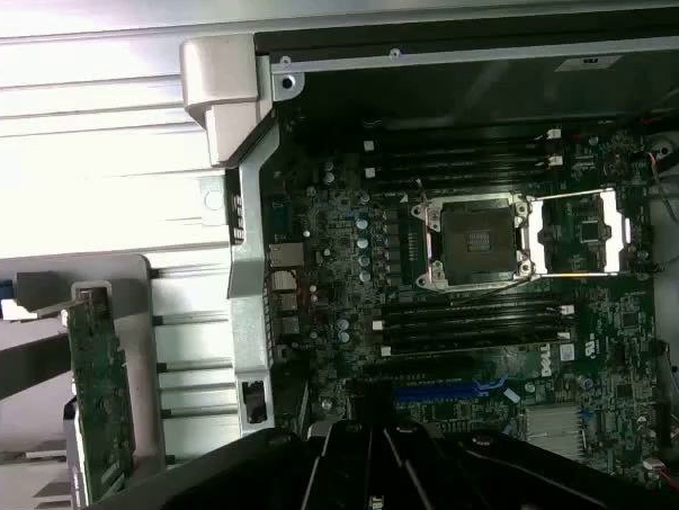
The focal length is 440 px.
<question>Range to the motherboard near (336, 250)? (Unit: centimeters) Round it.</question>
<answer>~35 centimeters</answer>
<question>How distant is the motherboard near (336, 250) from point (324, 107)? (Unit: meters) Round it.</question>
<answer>~0.12 meters</answer>
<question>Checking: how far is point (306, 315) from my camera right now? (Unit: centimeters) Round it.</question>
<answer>~35 centimeters</answer>
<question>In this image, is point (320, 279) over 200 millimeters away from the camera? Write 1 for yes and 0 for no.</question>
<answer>1</answer>
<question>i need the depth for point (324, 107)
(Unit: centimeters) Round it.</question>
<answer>~27 centimeters</answer>
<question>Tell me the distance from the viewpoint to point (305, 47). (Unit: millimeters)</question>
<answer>~202 millimeters</answer>
